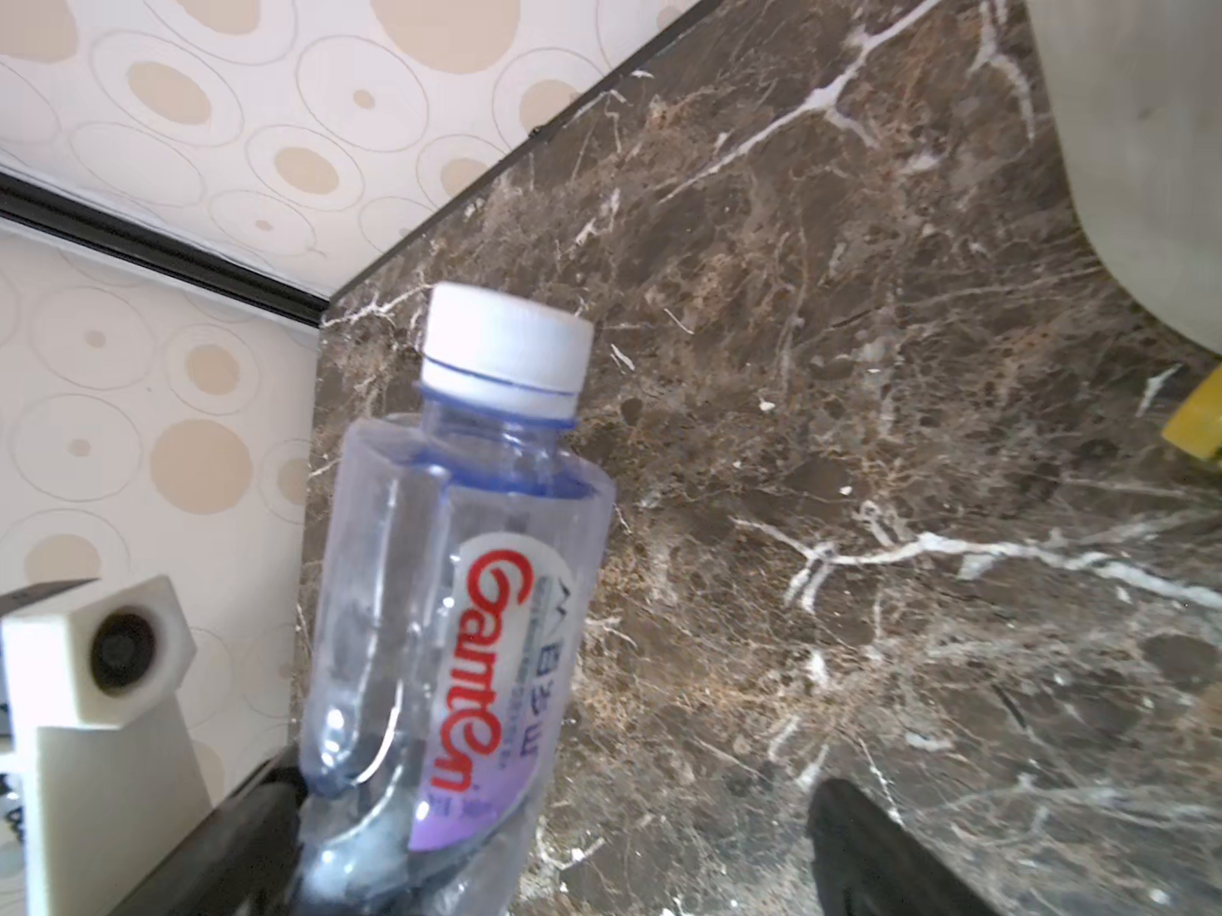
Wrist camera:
the white cap at (502, 347) real-world length: 1.2 inches
farther target (the yellow cap at (1217, 438), the white cap at (502, 347)): the yellow cap
